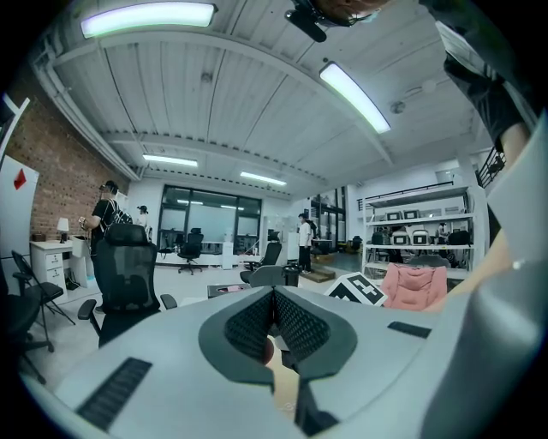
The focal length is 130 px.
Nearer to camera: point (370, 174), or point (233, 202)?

point (370, 174)

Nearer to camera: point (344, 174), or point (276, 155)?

point (276, 155)

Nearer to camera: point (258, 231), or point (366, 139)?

point (366, 139)

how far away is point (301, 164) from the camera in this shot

approximately 3.04 m

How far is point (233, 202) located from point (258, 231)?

approximately 1.43 m

